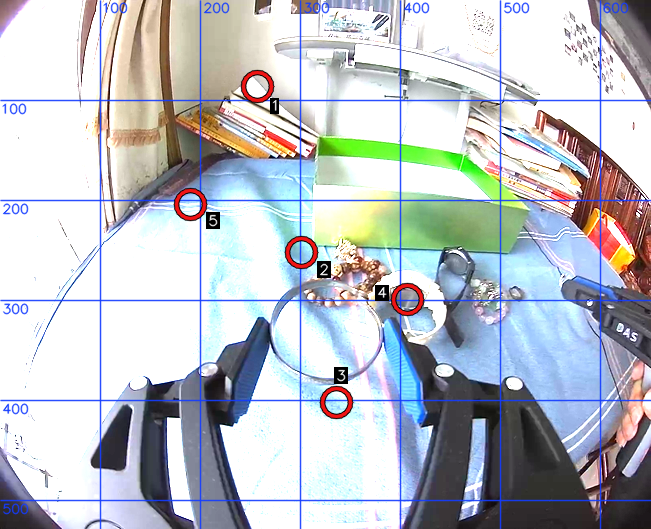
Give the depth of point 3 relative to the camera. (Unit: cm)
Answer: approx. 14.9cm
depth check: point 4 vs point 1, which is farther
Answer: point 1
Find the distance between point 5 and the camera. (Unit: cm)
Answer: approx. 33.9cm
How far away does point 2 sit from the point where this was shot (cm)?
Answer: approx. 26.2cm
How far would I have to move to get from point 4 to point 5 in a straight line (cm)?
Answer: approx. 32.9cm
